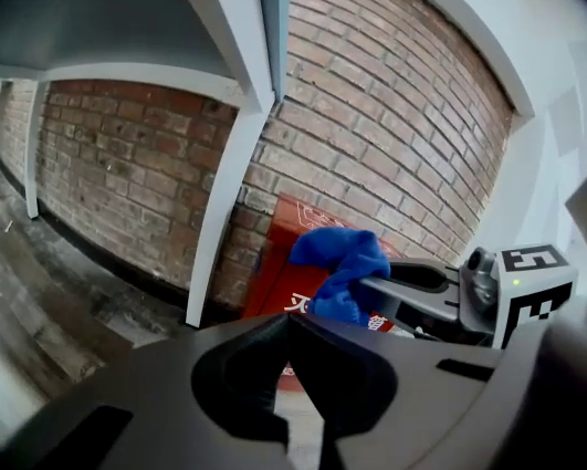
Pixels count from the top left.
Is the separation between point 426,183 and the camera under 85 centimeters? Yes
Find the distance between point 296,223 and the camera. 24.1 centimeters
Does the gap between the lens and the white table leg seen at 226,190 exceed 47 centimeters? No
